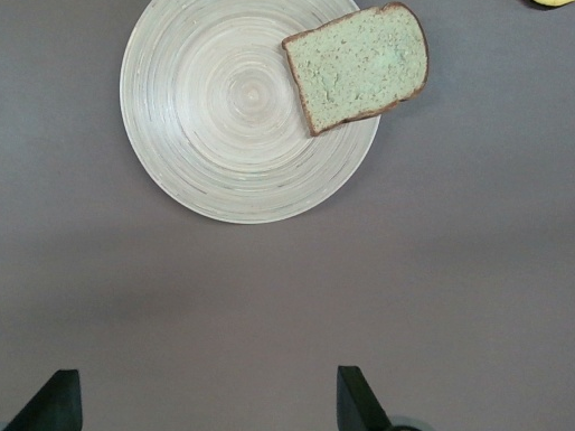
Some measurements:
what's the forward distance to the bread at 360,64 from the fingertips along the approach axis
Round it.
About 0.33 m

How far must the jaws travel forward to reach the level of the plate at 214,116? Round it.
About 0.38 m

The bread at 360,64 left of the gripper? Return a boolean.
False

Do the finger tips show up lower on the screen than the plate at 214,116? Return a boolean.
True

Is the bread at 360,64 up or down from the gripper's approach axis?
Up

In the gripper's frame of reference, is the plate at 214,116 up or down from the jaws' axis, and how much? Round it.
0.15 m up

